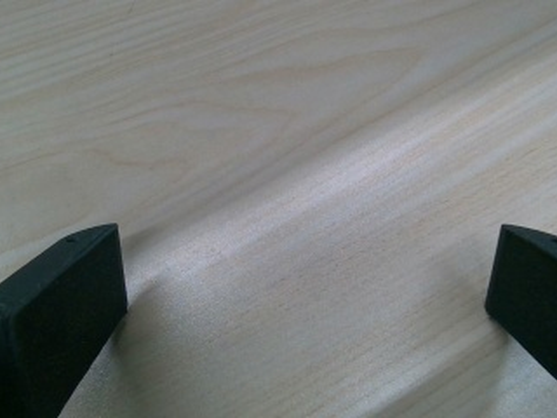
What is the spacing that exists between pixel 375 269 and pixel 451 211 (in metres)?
0.040

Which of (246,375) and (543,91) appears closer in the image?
(246,375)

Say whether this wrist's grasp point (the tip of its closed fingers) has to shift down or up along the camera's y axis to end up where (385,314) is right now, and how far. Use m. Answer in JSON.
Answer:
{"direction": "down", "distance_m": 0.029}

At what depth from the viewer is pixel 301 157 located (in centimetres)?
16.1

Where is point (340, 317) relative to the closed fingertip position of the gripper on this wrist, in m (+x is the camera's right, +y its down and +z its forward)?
(0.014, 0.030, 0.016)

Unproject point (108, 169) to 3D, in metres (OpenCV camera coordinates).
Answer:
(-0.073, -0.017, 0.160)

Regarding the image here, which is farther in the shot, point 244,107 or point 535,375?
point 244,107

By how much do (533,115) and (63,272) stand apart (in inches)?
7.56

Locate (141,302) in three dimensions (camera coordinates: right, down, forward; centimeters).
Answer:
(-4.6, 3.2, 12.7)

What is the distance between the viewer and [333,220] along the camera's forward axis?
14.6 cm

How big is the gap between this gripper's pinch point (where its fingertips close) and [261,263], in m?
0.031

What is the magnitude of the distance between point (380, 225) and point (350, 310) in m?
0.035

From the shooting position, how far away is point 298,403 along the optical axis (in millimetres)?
119

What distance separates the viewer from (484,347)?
12.6cm

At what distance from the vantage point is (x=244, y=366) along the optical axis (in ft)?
0.404

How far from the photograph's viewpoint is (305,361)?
124mm

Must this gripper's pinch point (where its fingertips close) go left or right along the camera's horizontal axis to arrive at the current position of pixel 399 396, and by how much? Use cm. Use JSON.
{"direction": "right", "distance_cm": 3.1}

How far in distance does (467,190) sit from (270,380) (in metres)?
0.105

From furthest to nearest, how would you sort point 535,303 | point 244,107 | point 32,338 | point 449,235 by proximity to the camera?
point 244,107, point 449,235, point 535,303, point 32,338

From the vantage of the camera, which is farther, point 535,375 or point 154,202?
point 154,202

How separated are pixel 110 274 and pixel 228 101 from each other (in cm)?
10.9

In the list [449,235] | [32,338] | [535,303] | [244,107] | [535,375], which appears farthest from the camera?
[244,107]

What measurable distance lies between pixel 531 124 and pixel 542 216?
0.046 meters

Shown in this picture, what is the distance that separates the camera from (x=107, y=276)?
92 millimetres

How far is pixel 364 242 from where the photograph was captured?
0.142 m

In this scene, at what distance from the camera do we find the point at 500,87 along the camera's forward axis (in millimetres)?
178

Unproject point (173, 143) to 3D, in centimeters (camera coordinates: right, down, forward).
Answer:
(-4.7, -2.9, 16.6)
